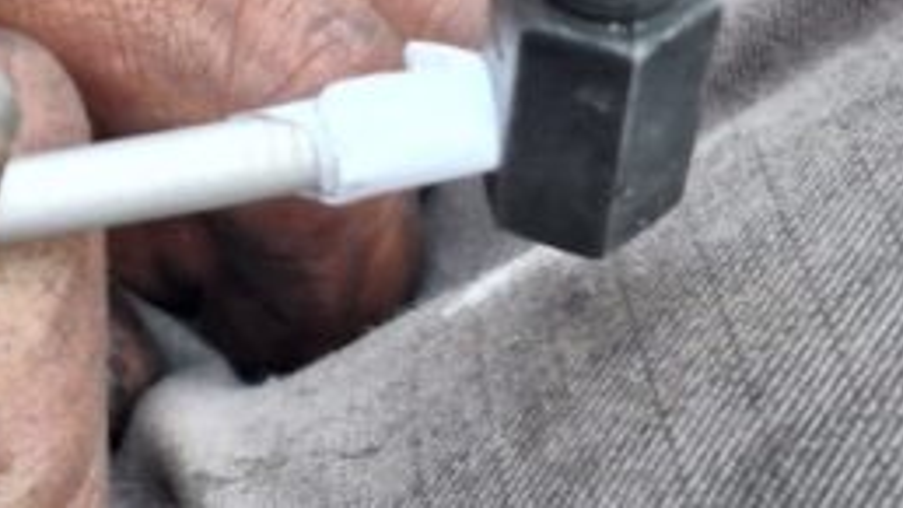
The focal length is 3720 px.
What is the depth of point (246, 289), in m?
0.36
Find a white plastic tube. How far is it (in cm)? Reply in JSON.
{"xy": [271, 152], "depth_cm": 30.7}
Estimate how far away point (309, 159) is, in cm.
30.9
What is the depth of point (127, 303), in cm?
37.0
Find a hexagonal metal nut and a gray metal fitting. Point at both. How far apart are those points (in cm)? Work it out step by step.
Hexagonal metal nut: pixel (593, 113), depth ≈ 30.0 cm
Gray metal fitting: pixel (607, 5), depth ≈ 29.2 cm
Offset across the image ≈ 0.9 cm
Depth offset = 30.0 − 29.2 = 0.8 cm
Total distance = √(offset across the image² + depth offset²) = √(0.9² + 0.8²) = 1.2 cm
